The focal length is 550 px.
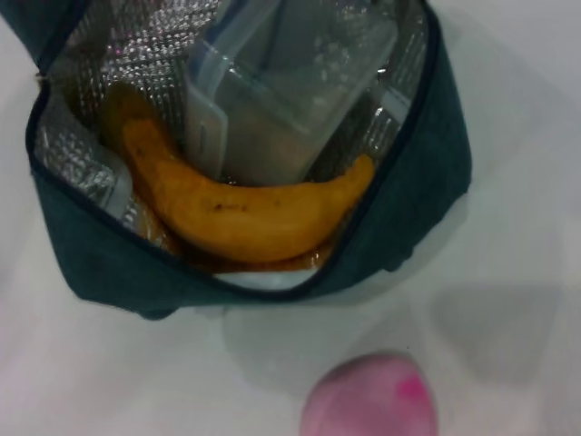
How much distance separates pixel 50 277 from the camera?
0.348 meters

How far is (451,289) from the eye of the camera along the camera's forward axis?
322 mm

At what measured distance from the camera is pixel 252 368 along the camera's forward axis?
31.1 centimetres

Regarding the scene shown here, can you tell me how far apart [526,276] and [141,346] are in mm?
228

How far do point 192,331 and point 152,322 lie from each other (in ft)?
0.082

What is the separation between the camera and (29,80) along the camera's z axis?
424 millimetres

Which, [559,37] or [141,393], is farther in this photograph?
[559,37]

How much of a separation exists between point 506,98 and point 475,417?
0.208 m

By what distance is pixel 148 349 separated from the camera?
1.055ft

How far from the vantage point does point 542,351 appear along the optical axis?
303 millimetres

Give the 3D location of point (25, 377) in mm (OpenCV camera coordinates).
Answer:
(-156, 91, 320)

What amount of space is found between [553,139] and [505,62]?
0.221ft

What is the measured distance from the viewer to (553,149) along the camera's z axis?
1.159ft

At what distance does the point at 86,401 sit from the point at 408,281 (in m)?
0.196

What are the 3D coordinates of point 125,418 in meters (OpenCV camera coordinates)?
(-0.094, 0.109, 0.305)

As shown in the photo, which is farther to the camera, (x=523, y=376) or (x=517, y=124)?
(x=517, y=124)

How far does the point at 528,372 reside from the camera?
29.9cm

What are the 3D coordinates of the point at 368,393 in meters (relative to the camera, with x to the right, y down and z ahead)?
(0.038, 0.093, 0.295)

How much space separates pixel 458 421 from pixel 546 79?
233 millimetres

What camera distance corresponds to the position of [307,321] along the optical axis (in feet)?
1.054
